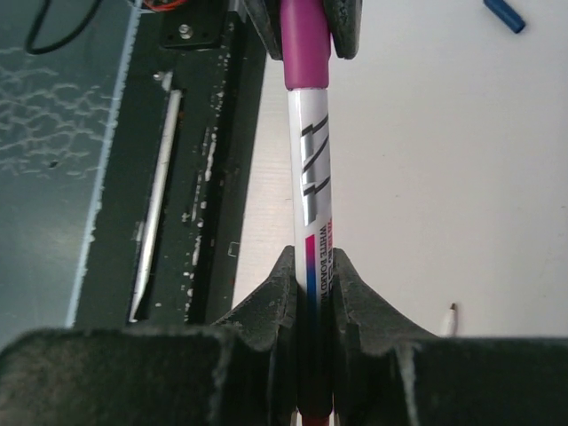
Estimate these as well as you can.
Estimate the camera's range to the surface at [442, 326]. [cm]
28 centimetres.
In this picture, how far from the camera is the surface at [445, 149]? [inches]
12 inches.
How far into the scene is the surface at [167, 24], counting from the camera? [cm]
42 centimetres.
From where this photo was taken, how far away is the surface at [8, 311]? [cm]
41 centimetres.
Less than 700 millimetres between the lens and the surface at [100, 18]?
Yes.
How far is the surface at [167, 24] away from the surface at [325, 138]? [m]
0.40 metres.
